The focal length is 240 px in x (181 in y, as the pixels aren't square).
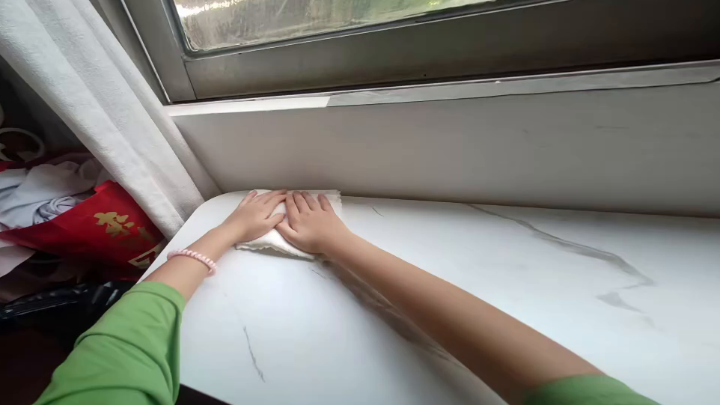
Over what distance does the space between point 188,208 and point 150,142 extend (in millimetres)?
174

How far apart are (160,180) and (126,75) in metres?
0.194

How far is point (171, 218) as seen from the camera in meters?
0.345

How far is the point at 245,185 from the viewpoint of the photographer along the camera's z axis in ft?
1.489

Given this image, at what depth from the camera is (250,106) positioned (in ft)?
1.167

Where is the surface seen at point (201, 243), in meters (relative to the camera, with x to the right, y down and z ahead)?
(-0.191, 0.070, 0.266)

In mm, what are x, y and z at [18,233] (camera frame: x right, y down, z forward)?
(-419, 46, 152)

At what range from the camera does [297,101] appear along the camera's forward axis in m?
0.364

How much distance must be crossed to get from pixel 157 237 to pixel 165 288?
266 millimetres

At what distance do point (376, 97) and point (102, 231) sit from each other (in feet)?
1.524

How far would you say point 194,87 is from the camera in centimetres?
39.6

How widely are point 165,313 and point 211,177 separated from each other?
1.204 ft

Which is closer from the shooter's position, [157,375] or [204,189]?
[157,375]

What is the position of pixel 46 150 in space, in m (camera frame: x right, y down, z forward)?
(-0.540, -0.146, 0.256)

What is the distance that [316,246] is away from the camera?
13.01 inches

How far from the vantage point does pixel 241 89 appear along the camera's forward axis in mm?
413

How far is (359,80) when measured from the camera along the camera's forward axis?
42.9 cm

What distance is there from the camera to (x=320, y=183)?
446 mm

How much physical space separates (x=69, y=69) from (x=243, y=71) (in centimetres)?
25.7

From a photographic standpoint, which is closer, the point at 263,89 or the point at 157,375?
the point at 157,375
